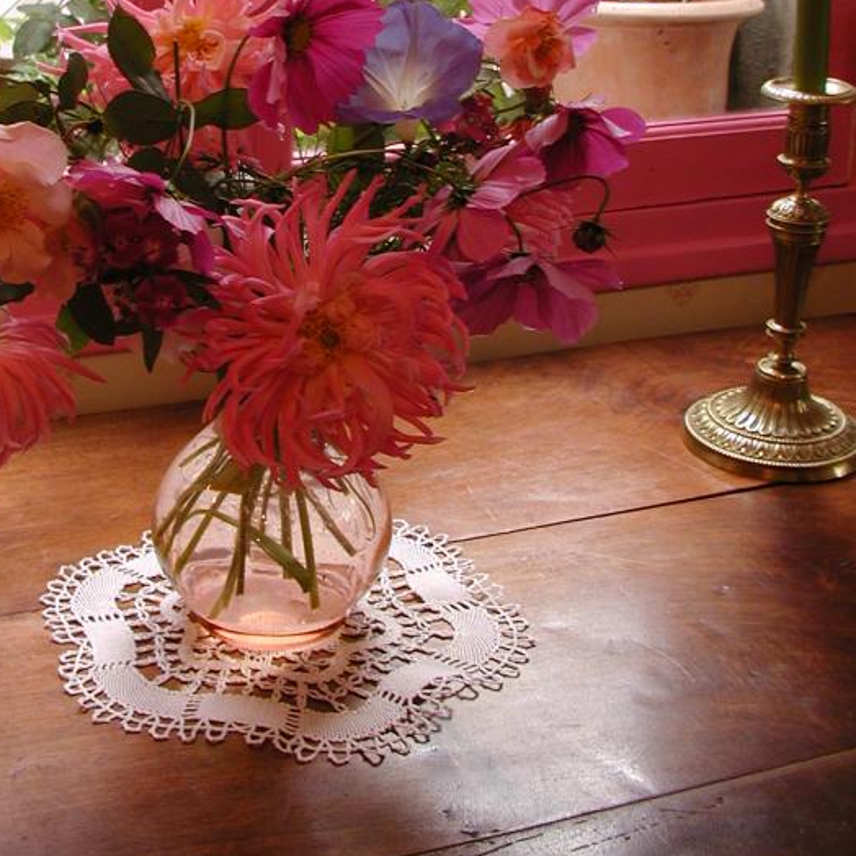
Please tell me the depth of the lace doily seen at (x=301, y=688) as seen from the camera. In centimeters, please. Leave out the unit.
130.3
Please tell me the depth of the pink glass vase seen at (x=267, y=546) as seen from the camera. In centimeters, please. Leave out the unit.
128.4
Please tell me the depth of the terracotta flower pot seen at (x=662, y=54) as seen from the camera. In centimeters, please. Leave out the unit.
182.7
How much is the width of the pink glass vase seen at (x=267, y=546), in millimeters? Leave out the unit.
116
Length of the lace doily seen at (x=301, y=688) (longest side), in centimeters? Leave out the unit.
24.2
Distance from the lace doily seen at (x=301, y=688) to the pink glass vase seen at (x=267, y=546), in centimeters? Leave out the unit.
7.9
